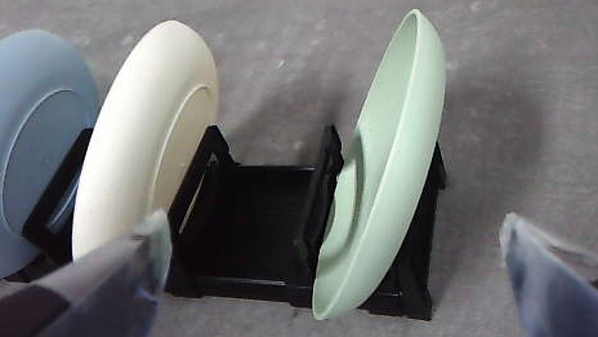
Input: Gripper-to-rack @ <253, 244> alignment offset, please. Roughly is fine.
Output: Left by 68 mm / down by 189 mm
